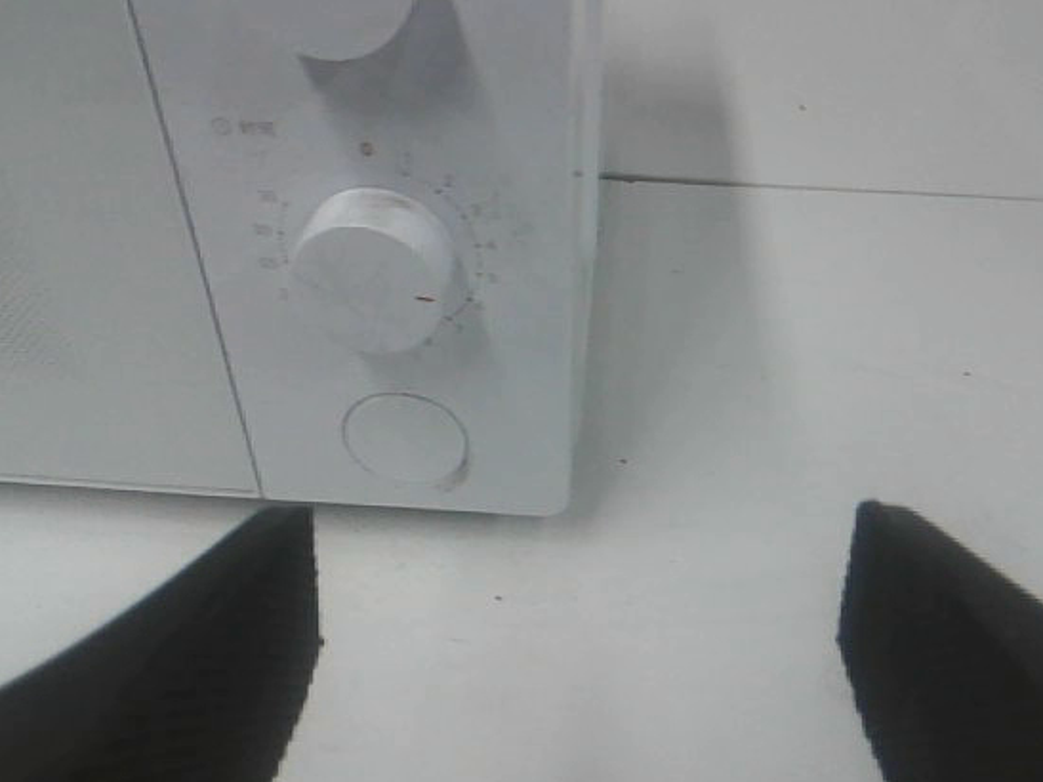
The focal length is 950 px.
Question: Tell me how wide the round button at 407,441 is. (Unit: mm) Leave out the unit.
Answer: 36

Question: what depth is the round button at 407,441 at
(Unit: mm) Leave out the unit.
Answer: 272

